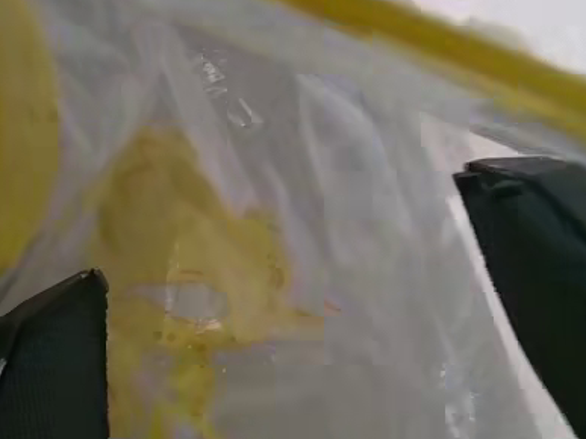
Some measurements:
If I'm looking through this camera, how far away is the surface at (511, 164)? Depth: 3.4 inches.
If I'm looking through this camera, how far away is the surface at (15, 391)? Depth: 2.7 inches.
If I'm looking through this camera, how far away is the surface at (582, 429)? Depth: 3.0 inches.
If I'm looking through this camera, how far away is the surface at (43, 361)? Depth: 3.0 inches.
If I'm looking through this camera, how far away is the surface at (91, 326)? Depth: 3.8 inches.
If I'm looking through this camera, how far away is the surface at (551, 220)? Depth: 2.9 inches.
